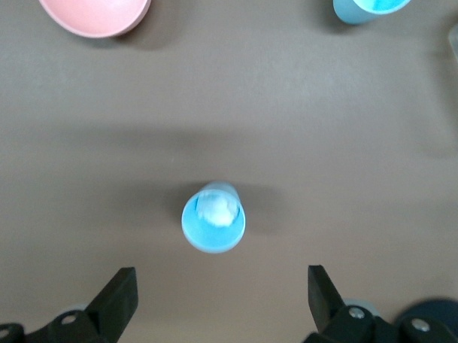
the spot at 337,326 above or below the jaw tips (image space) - below
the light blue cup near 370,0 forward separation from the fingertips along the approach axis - 0.227 m
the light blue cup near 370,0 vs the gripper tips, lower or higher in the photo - higher
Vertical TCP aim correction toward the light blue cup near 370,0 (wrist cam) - up
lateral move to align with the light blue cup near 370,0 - right 0.174 m
